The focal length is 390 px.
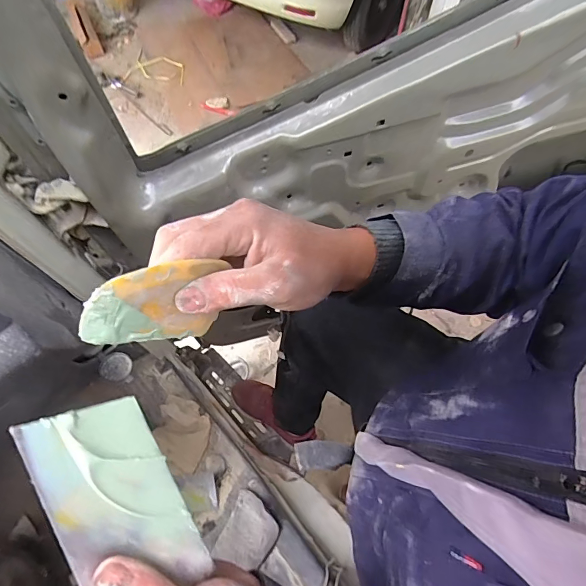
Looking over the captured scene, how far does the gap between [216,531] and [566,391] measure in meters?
0.70

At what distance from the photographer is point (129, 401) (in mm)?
265

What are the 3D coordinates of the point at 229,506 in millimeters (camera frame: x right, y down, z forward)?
(-125, 415, 739)

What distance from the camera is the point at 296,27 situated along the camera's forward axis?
246.6 cm

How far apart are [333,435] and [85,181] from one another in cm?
127.1

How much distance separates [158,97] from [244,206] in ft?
8.43

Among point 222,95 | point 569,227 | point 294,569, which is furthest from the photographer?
point 222,95

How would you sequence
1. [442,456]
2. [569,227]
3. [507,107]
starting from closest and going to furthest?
[442,456]
[569,227]
[507,107]

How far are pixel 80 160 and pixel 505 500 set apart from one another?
0.47 meters

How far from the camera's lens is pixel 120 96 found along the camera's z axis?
7.804 feet

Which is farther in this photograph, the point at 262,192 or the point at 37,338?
the point at 262,192

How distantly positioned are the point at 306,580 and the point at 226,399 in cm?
63.8

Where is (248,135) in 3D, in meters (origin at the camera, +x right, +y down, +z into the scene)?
(-0.055, -0.187, 0.476)

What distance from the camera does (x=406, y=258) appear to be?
1.091 ft

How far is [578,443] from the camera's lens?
0.652ft

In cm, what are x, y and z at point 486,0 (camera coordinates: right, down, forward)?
(20.3, -30.8, 44.1)

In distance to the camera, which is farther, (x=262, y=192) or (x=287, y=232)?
(x=262, y=192)

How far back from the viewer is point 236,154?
0.49 metres

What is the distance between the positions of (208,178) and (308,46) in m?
2.46

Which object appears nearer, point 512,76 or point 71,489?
point 71,489

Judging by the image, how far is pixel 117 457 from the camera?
240 mm

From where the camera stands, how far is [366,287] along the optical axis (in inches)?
13.21

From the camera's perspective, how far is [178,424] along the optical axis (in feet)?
2.77
